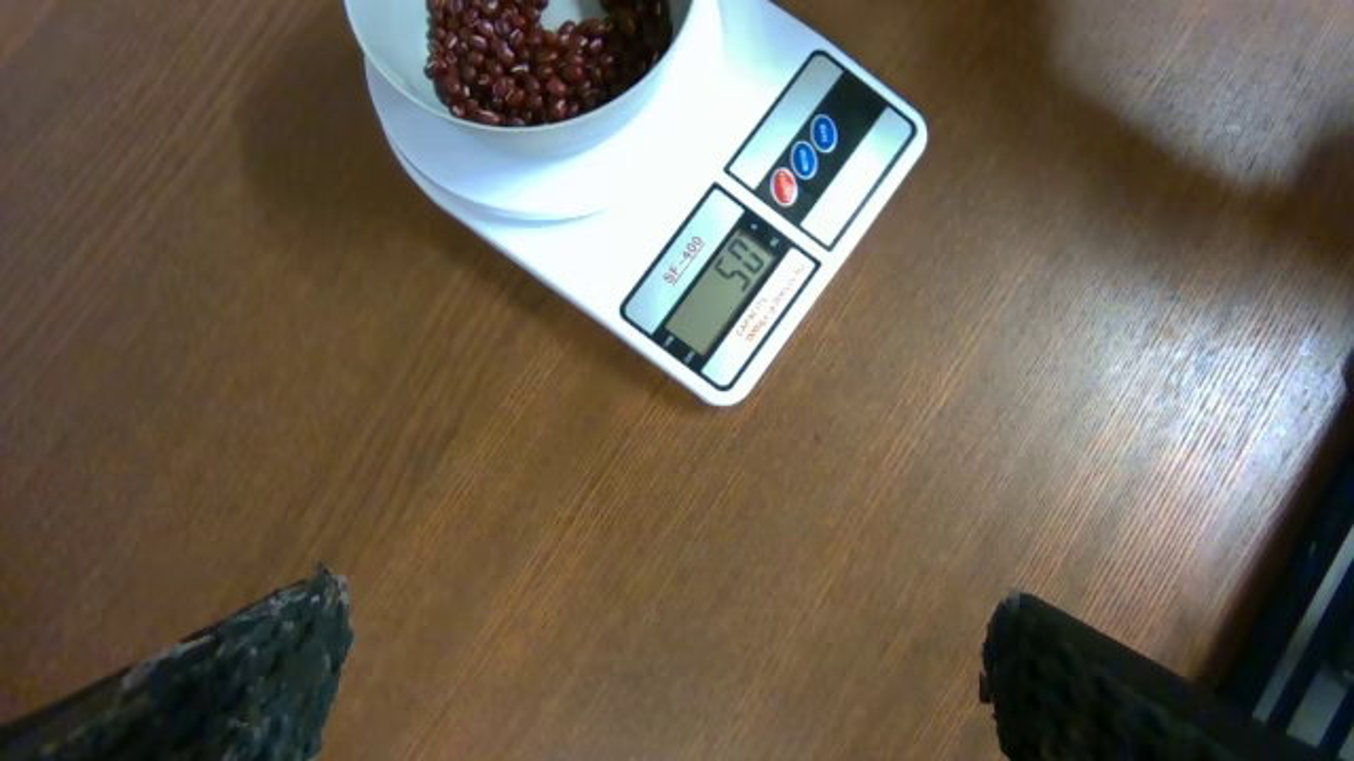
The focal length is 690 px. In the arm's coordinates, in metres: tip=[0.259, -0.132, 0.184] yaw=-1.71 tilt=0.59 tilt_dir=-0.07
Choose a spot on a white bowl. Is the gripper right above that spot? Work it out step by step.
White bowl: pixel (580, 134)
Going straight down, the gripper lands at: (695, 523)
Gap right in the image ≈ -0.039 m
Gap up in the image ≈ 0.137 m
Image right, in the arm's axes = (cos(yaw), sin(yaw)) = (cos(-1.71), sin(-1.71)) = (-0.139, -0.990)
Image up, in the arm's axes = (-sin(yaw), cos(yaw)) = (0.990, -0.139)
Move = gap right × image right + gap up × image up = -0.039 × (-0.139, -0.990) + 0.137 × (0.990, -0.139) = (0.141, 0.020) m
Target = tip + move = (0.259, -0.132) + (0.141, 0.020) = (0.400, -0.112) m
Distance to move = √(0.141² + 0.020²) = 0.142 m
Lined up (within 0.02 m)? 0.142 ≥ 0.02, so no
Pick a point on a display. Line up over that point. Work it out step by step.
Display: pixel (741, 267)
Going straight down, the gripper lands at: (695, 523)
Gap right in the image ≈ 0.019 m
Gap up in the image ≈ 0.105 m
Image right, in the arm's axes = (cos(yaw), sin(yaw)) = (cos(-1.71), sin(-1.71)) = (-0.139, -0.990)
Image up, in the arm's axes = (-sin(yaw), cos(yaw)) = (0.990, -0.139)
Move = gap right × image right + gap up × image up = 0.019 × (-0.139, -0.990) + 0.105 × (0.990, -0.139) = (0.101, -0.033) m
Target = tip + move = (0.259, -0.132) + (0.101, -0.033) = (0.360, -0.165) m
Distance to move = √(0.101² + (-0.033)²) = 0.106 m
Lined up already (within 0.02 m)? 0.106 ≥ 0.02, so no
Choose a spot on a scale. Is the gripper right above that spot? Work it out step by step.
Scale: pixel (688, 229)
Going straight down, the gripper lands at: (695, 523)
Gap right in the image ≈ -0.004 m
Gap up in the image ≈ 0.120 m
Image right, in the arm's axes = (cos(yaw), sin(yaw)) = (cos(-1.71), sin(-1.71)) = (-0.139, -0.990)
Image up, in the arm's axes = (-sin(yaw), cos(yaw)) = (0.990, -0.139)
Move = gap right × image right + gap up × image up = -0.004 × (-0.139, -0.990) + 0.120 × (0.990, -0.139) = (0.119, -0.013) m
Target = tip + move = (0.259, -0.132) + (0.119, -0.013) = (0.378, -0.145) m
Distance to move = √(0.119² + (-0.013)²) = 0.120 m
Lined up (within 0.02 m)? 0.120 ≥ 0.02, so no
